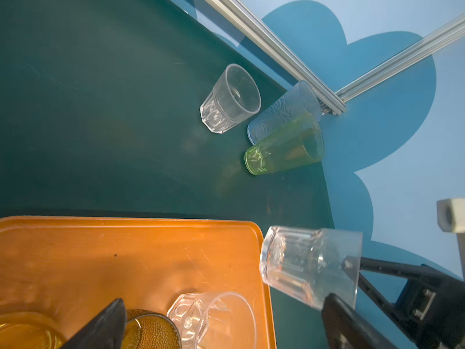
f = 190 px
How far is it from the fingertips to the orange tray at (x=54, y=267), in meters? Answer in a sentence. The separation between the fingertips and the orange tray at (x=54, y=267) measures 0.198 meters.
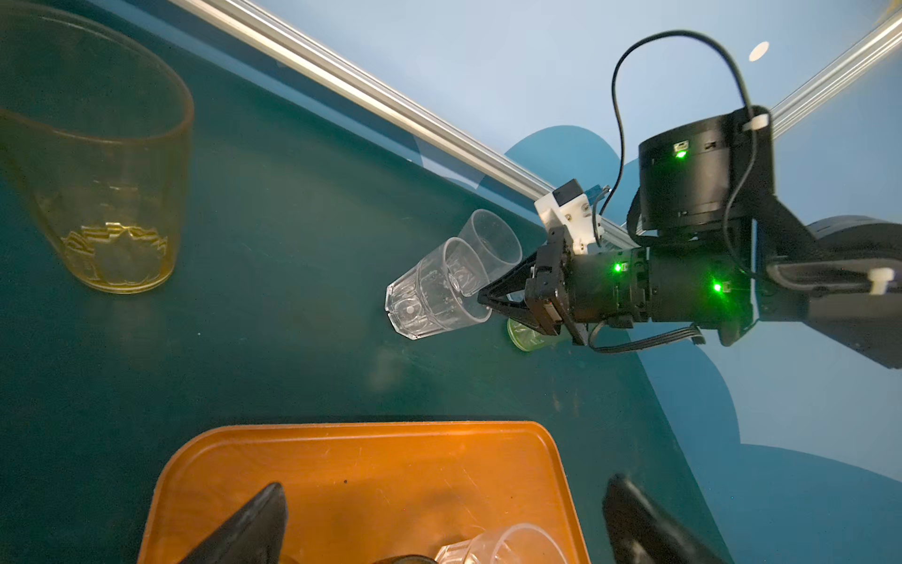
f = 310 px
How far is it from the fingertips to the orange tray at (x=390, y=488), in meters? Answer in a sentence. The separation between the fingertips and the orange tray at (x=390, y=488) measures 0.200 meters.
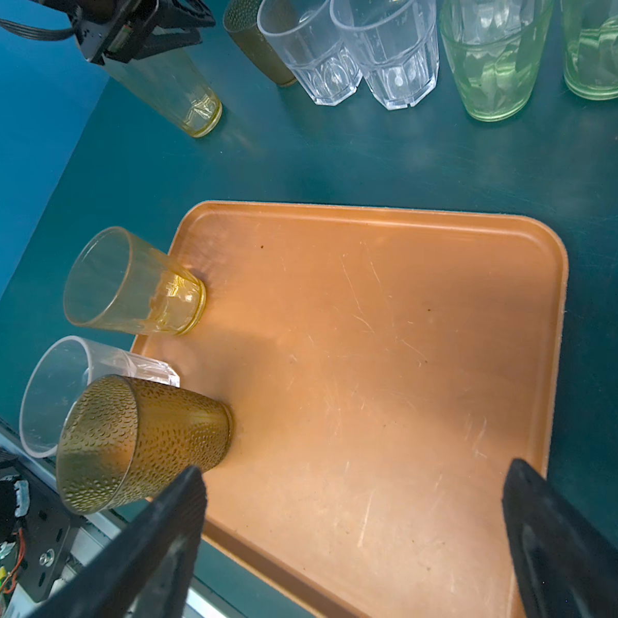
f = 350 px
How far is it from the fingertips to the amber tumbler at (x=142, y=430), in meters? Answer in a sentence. The separation between the fingertips and the amber tumbler at (x=142, y=430) measures 0.172 meters.
